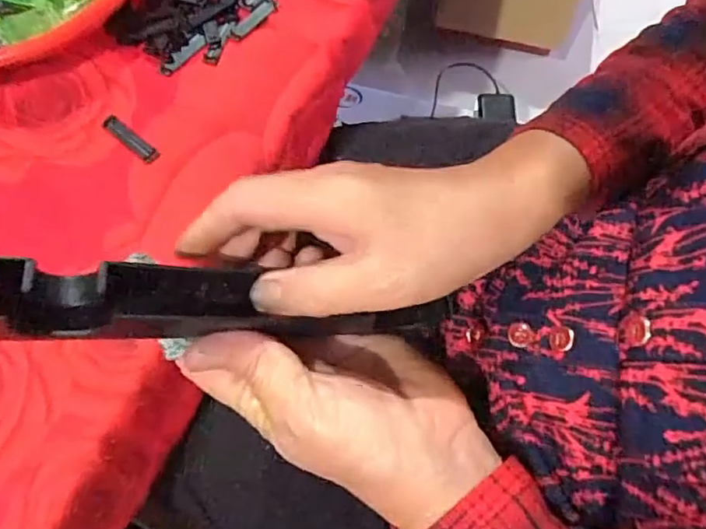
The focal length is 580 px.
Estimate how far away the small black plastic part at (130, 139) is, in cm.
37.5
